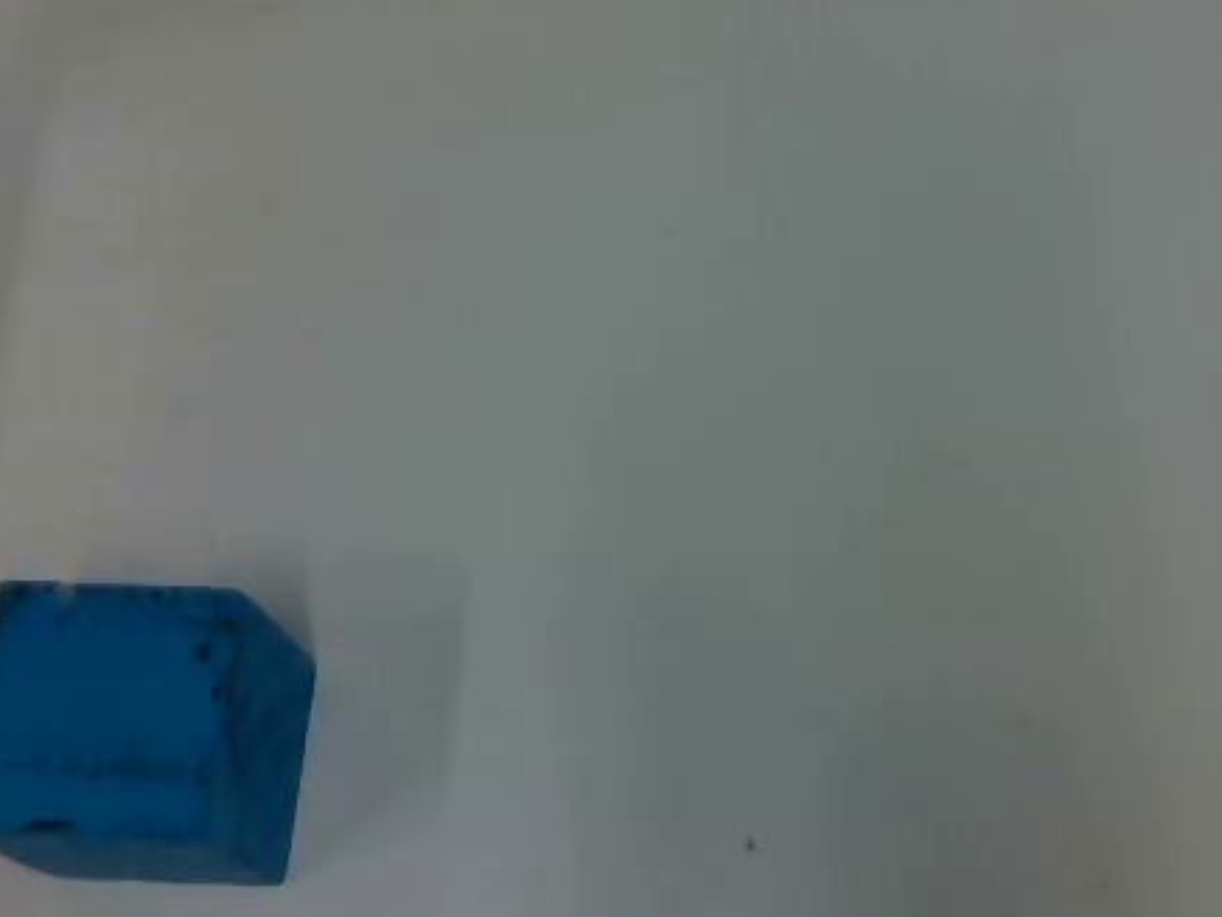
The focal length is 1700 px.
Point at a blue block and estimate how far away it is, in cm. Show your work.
Position in the image: (121, 730)
Endpoints: (114, 879), (147, 583)
Size in the image = sqrt((147 - 114)**2 + (879 - 583)**2) = 298 px
Physical size ~ 6.2 cm
Depth = focal length * physical size / size in the image = 1700 * 6.2 / 298 = 35.4 cm
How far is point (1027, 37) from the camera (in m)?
0.433
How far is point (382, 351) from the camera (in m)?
0.408
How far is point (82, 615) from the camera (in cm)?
33.3
